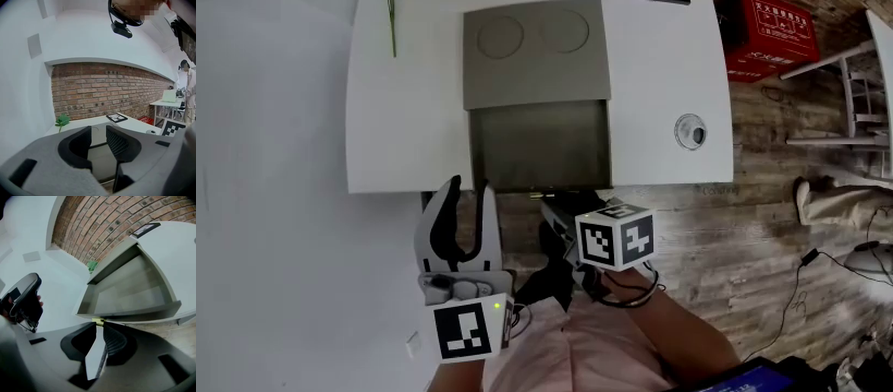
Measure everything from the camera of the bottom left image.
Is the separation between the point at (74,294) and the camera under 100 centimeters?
Yes
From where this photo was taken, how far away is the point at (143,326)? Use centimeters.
Approximately 52.1 centimeters.
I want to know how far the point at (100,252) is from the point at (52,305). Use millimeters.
The distance is about 751 millimeters.
